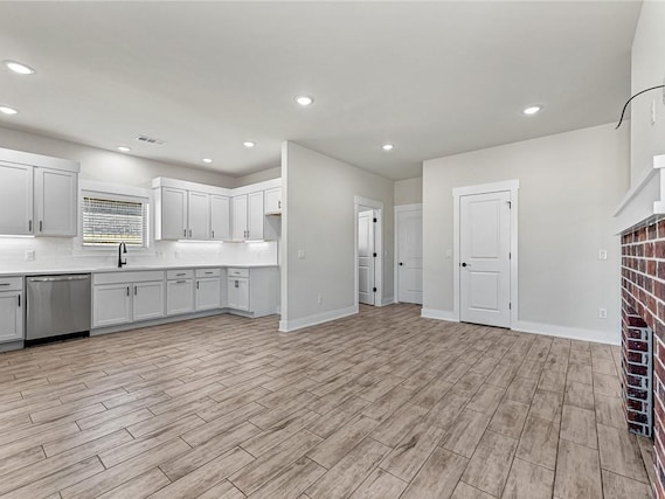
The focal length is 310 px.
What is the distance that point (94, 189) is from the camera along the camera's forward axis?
4.74 meters

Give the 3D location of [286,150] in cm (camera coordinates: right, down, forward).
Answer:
(-66, -144, 447)

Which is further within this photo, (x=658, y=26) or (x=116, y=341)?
(x=116, y=341)

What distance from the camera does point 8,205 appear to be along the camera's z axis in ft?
12.5

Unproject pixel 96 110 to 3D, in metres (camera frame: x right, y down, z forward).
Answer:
(-2.67, -1.58, 3.52)

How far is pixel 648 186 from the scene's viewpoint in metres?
1.26

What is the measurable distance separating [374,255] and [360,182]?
5.24 ft

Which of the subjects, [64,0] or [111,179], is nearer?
[64,0]

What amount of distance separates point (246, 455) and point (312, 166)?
13.0 ft

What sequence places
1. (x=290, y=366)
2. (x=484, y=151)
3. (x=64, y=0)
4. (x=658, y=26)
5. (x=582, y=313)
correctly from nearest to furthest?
(x=658, y=26) < (x=64, y=0) < (x=290, y=366) < (x=582, y=313) < (x=484, y=151)

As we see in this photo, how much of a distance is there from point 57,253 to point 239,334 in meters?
2.85

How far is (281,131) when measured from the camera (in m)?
4.11

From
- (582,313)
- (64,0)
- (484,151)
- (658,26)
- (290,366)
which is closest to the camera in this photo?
(658,26)

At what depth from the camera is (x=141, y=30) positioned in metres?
2.22

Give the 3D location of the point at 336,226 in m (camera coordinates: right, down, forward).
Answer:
(0.06, -0.40, 5.28)

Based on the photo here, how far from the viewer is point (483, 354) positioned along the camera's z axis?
337 centimetres

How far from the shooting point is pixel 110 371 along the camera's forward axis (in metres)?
3.02

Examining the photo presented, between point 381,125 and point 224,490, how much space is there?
382 cm

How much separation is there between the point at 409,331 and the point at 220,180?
4810 millimetres

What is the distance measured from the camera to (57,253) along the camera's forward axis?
4434mm

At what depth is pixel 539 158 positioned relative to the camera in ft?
14.0

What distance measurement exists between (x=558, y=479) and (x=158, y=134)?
5.24 metres

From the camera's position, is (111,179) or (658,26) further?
(111,179)
